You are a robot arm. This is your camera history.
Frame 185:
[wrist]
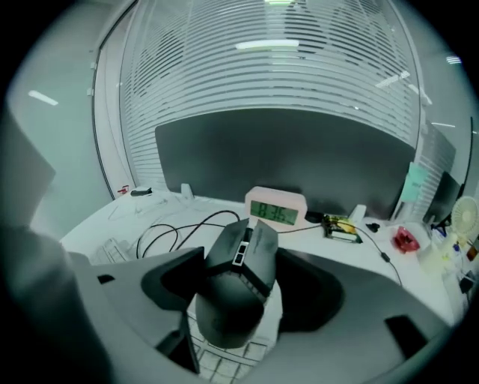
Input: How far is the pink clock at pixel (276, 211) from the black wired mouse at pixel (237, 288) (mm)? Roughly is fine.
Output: 184 mm.
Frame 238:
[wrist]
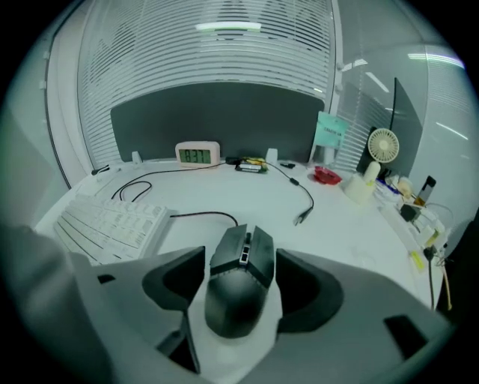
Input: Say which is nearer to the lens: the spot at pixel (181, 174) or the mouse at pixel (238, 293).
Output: The mouse at pixel (238, 293).
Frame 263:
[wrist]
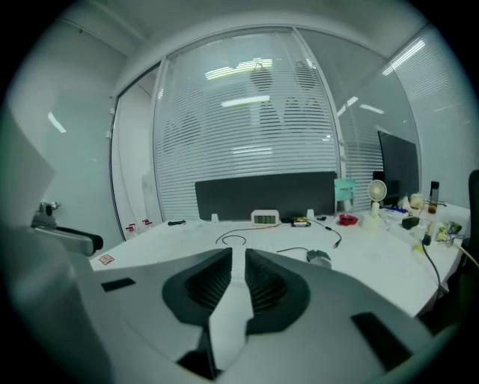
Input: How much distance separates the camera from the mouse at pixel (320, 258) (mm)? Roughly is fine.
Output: 237 mm.
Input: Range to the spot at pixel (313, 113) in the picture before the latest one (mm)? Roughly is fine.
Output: 291 mm.
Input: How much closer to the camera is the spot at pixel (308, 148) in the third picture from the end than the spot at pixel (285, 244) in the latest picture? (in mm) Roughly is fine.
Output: 168 mm.
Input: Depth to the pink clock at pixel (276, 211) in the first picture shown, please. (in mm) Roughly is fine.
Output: 238 mm.
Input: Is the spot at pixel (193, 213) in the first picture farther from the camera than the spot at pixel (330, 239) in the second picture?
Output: Yes.
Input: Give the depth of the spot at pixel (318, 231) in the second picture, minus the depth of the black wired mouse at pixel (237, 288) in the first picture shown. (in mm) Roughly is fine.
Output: 85 mm.
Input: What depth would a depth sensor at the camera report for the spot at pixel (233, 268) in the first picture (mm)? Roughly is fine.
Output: 89 mm.
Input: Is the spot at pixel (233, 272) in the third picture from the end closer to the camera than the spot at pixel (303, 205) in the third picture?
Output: Yes.
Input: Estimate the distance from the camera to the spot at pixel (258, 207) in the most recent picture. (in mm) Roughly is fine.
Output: 595 mm.
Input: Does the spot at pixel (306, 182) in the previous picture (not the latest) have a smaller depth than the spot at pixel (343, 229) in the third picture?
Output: Yes.
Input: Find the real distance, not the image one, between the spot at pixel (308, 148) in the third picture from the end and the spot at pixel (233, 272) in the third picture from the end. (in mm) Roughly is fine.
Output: 255 mm.
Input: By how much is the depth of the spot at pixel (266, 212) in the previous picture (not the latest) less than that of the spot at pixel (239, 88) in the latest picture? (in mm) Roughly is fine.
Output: 382 mm.
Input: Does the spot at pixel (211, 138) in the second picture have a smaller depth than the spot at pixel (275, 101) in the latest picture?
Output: Yes.
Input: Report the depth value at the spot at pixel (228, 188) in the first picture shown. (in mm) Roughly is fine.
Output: 314 mm.
